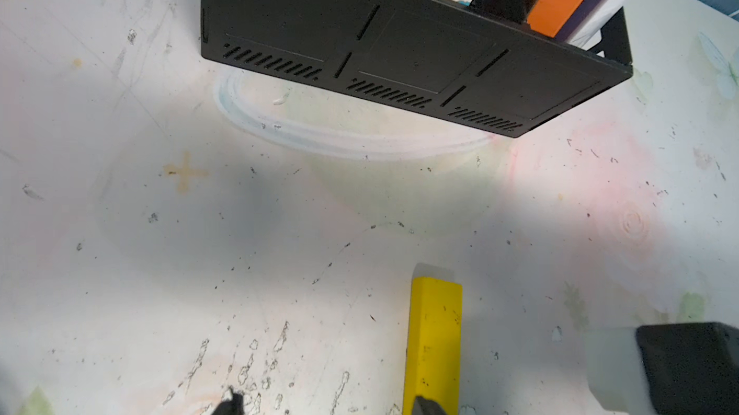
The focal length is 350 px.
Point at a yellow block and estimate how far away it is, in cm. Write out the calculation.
Pixel: (436, 297)
Endpoints: (406, 358), (459, 361)
Span in pixels = sqrt((459 - 406)^2 + (361 - 358)^2) = 53 px
True span ≈ 3.3 cm
Distance from the camera = focal length * true span / span in pixels = 350 * 3.3 / 53 = 21.8 cm
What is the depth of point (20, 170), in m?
0.180
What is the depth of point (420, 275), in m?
0.238
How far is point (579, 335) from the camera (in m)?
0.271
